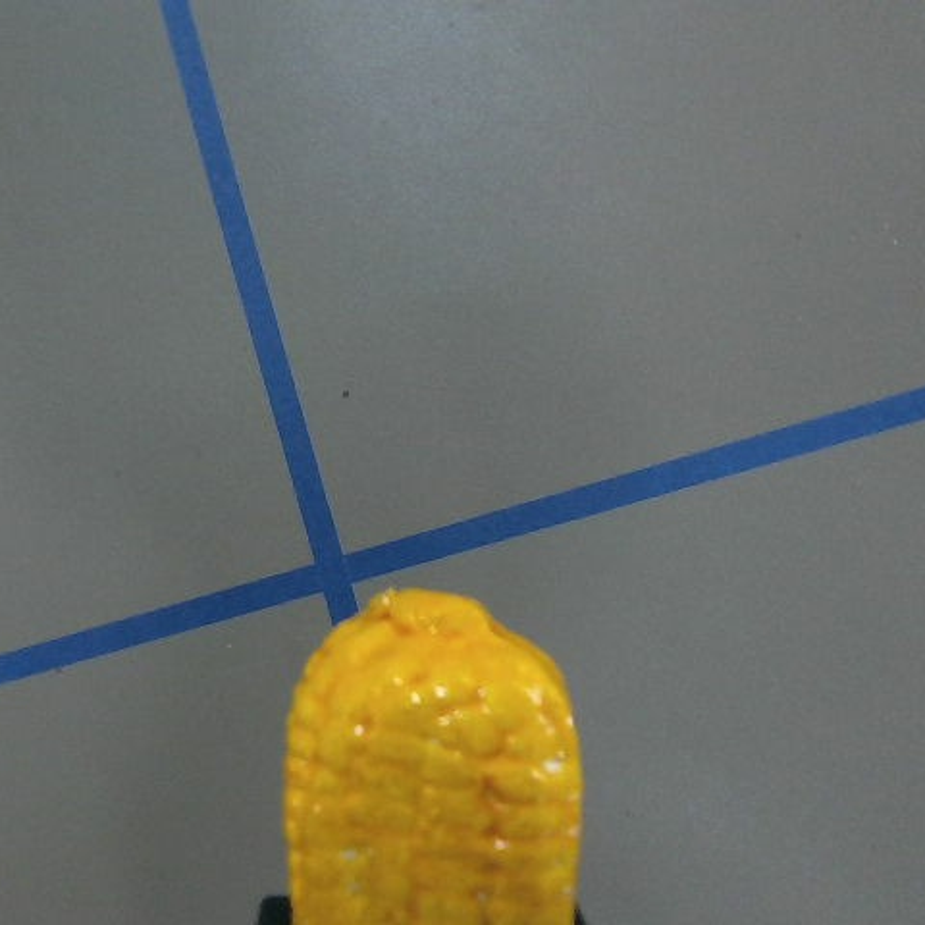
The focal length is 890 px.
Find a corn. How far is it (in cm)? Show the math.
Pixel: (436, 789)
Edge pixels: (288, 757), (579, 757)
Size in the image = 579 - 288 = 291 px
Actual size ≈ 4.5 cm
Distance from the camera = focal length * actual size / size in the image = 890 * 4.5 / 291 = 13.8 cm
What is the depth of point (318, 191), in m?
0.308
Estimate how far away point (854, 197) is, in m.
0.290
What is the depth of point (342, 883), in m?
0.134
